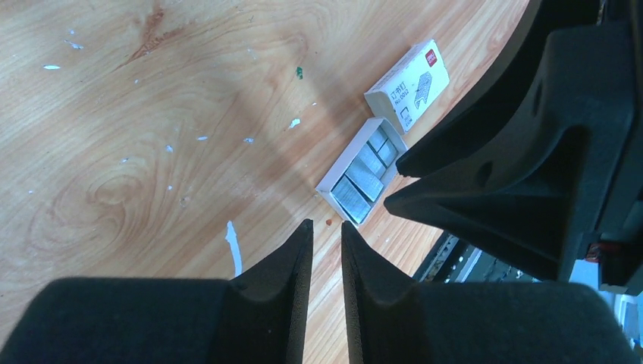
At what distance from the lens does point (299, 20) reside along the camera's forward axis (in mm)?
163

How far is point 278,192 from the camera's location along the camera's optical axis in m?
0.165

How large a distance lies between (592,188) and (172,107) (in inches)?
5.55

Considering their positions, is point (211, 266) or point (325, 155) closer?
point (211, 266)

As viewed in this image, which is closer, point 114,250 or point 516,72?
point 516,72

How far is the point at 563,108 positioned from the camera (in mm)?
56

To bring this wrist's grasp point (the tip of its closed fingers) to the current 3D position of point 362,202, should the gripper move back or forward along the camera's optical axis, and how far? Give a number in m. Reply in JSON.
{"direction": "forward", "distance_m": 0.031}

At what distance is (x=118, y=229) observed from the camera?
0.127 meters

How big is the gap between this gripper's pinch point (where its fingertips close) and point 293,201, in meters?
0.029

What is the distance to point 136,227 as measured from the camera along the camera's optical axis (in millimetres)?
130

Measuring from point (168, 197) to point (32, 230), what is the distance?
45 millimetres

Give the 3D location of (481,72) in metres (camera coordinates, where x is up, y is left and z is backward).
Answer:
(0.089, -0.120, -0.255)

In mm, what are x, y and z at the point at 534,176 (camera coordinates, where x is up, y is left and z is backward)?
(2, -54, -84)

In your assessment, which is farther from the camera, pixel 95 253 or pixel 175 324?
pixel 95 253

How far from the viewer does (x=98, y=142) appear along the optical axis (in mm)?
121

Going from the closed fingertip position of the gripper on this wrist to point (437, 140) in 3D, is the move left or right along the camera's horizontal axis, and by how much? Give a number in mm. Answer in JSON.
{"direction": "right", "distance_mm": 50}

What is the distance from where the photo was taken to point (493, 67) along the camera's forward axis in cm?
11.9

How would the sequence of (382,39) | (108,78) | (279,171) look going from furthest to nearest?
(382,39) → (279,171) → (108,78)

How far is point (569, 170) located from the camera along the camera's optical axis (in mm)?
78

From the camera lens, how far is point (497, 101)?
4.60 inches

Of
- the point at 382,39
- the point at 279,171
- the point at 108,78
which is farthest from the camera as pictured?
the point at 382,39

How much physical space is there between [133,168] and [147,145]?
11 mm

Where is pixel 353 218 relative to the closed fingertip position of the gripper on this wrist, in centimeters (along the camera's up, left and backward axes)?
(0.0, -1.5, -3.0)

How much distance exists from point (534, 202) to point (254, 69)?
128mm

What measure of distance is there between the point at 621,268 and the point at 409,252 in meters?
0.128

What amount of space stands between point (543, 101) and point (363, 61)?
0.463ft

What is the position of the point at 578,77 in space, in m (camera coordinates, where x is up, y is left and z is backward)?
(0.019, -0.044, -0.056)
